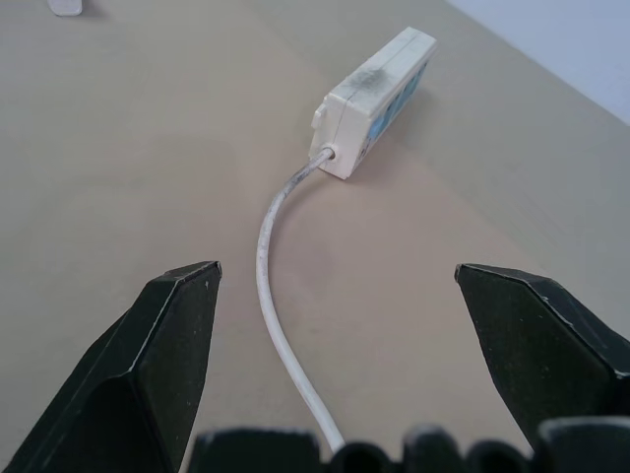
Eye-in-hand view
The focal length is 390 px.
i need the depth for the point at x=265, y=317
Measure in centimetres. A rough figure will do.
21 cm
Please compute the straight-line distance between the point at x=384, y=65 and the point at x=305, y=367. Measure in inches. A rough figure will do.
9 in
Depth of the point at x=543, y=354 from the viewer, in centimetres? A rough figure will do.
7 cm
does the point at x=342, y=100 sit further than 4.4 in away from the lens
yes
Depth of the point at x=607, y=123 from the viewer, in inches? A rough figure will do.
21 in
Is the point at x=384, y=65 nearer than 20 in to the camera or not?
yes
